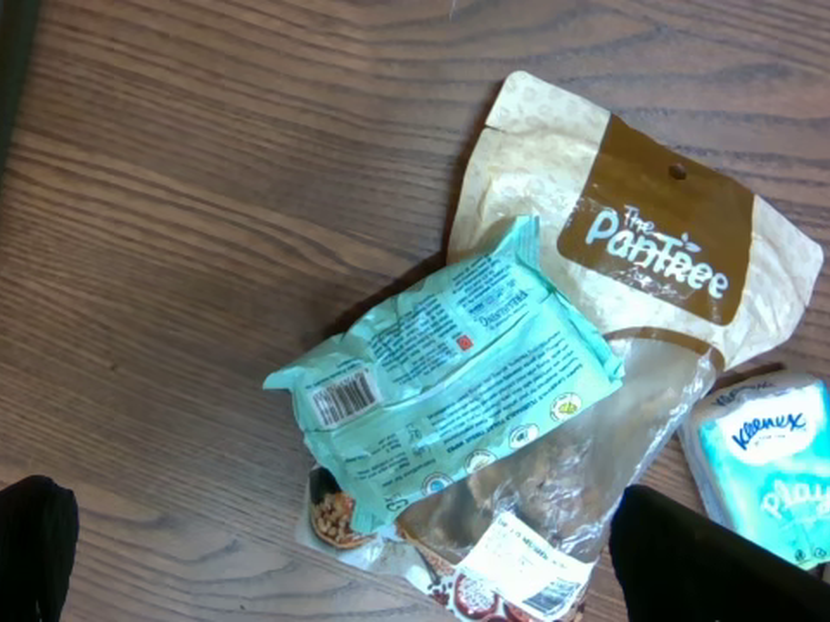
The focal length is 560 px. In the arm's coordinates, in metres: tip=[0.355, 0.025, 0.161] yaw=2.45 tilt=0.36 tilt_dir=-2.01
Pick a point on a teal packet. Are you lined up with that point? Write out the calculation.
Teal packet: at (471, 361)
Where the gripper would land: (366, 360)
Error right in the image ≈ 0.040 m
Error up in the image ≈ 0.002 m
Image right, in the arm's axes = (cos(yaw), sin(yaw)) = (cos(2.45), sin(2.45)) = (-0.770, 0.638)
Image up, in the arm's axes = (-sin(yaw), cos(yaw)) = (-0.638, -0.770)
Move = error right × image right + error up × image up = 0.040 × (-0.770, 0.638) + 0.002 × (-0.638, -0.770) = (-0.032, 0.024) m
Target = tip + move = (0.355, 0.025) + (-0.032, 0.024) = (0.323, 0.049) m
Length of the move = √((-0.032)² + 0.024²) = 0.040 m
Lined up (within 0.02 m)? 0.040 ≥ 0.02, so no
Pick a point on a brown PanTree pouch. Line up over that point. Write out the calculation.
Brown PanTree pouch: at (675, 258)
Where the gripper would land: (366, 360)
Error right in the image ≈ 0.114 m
Error up in the image ≈ 0.043 m
Image right, in the arm's axes = (cos(yaw), sin(yaw)) = (cos(2.45), sin(2.45)) = (-0.770, 0.638)
Image up, in the arm's axes = (-sin(yaw), cos(yaw)) = (-0.638, -0.770)
Move = error right × image right + error up × image up = 0.114 × (-0.770, 0.638) + 0.043 × (-0.638, -0.770) = (-0.115, 0.040) m
Target = tip + move = (0.355, 0.025) + (-0.115, 0.040) = (0.240, 0.065) m
Length of the move = √((-0.115)² + 0.040²) = 0.122 m
Lined up already (within 0.02 m)? 0.122 ≥ 0.02, so no
